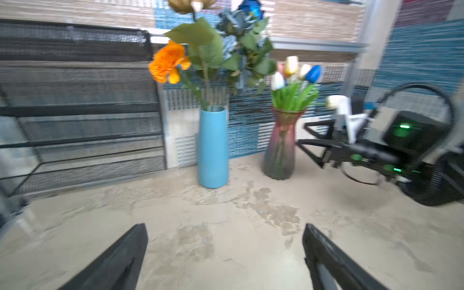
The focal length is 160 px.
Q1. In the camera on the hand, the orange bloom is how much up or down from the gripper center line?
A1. up: 3.2 inches

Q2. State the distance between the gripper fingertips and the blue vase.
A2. 13.1 inches

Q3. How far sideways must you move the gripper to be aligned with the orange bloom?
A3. left: 3.5 inches

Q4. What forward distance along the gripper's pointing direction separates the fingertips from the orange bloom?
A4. 10.2 inches

